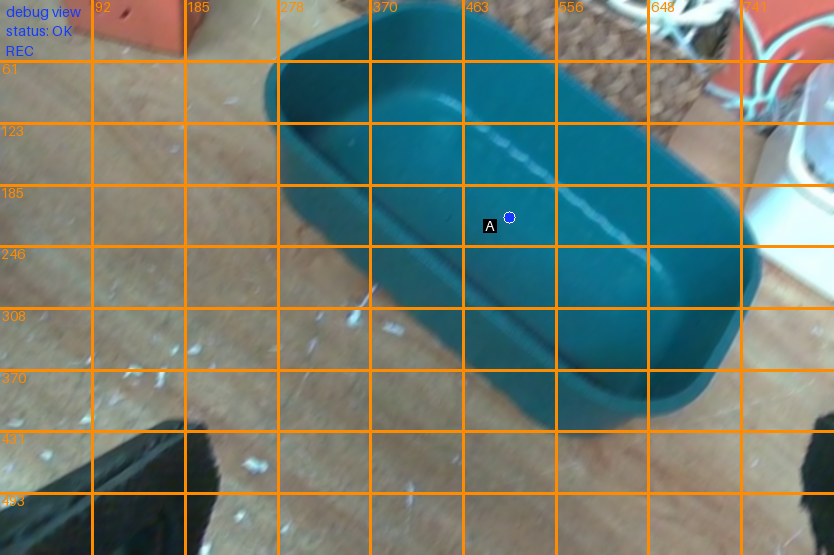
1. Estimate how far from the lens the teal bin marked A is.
About 36.5 cm.
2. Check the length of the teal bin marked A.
24.2 cm or so.
